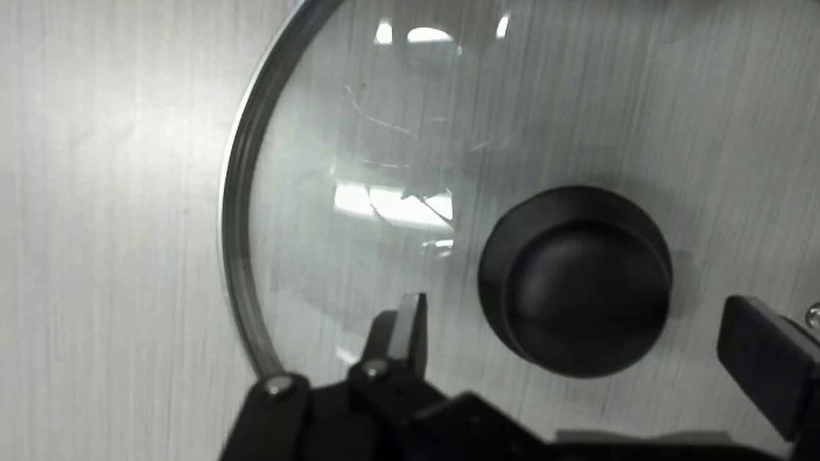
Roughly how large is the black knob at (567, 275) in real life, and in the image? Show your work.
Real span ≈ 5.9 cm
Edge pixels: (487, 240), (666, 319)
Span in the image = √((666 − 487)² + (319 − 240)²) = 196 px
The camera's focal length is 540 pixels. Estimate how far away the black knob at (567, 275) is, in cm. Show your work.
Distance = focal length × real span / span in the image = 540 × 5.9 / 196 = 16.3 cm
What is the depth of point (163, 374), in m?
0.220
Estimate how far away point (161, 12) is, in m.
0.189
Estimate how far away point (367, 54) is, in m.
0.189
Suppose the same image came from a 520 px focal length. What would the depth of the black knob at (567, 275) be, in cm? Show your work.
Distance = focal length × real span / span in the image = 520 × 5.9 / 196 = 15.7 cm
